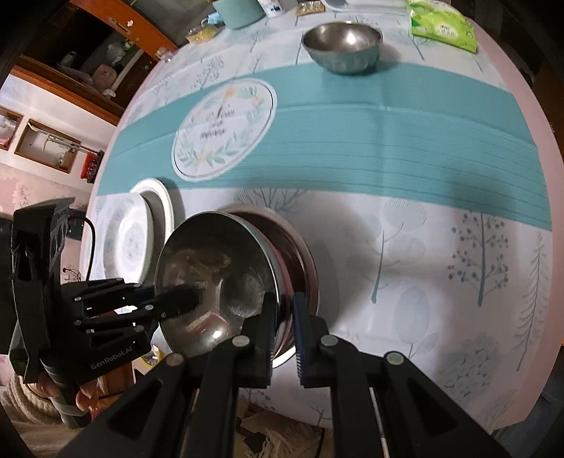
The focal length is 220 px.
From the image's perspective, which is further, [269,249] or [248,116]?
[248,116]

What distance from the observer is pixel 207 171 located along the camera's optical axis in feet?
0.914

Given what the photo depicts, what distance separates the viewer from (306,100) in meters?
0.239

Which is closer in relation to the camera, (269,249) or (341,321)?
(269,249)

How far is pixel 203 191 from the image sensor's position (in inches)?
10.84

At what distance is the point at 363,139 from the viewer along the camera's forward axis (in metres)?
0.205

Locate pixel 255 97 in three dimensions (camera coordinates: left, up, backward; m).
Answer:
(0.042, 0.221, -0.272)

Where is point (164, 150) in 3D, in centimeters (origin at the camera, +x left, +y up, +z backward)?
(22.5, 17.3, -33.6)

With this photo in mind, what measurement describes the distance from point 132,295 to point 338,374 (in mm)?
175

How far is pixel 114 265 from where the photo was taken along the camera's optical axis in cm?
31.3

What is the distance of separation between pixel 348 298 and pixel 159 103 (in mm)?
593

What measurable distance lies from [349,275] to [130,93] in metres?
1.760

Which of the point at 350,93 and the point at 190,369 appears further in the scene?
the point at 350,93

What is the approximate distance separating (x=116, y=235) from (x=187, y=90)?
0.346m

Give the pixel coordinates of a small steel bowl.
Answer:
[342,42]

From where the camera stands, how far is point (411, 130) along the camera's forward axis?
7.29 inches

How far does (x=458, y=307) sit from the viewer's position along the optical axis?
147mm

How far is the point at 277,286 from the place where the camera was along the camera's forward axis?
12.1 cm
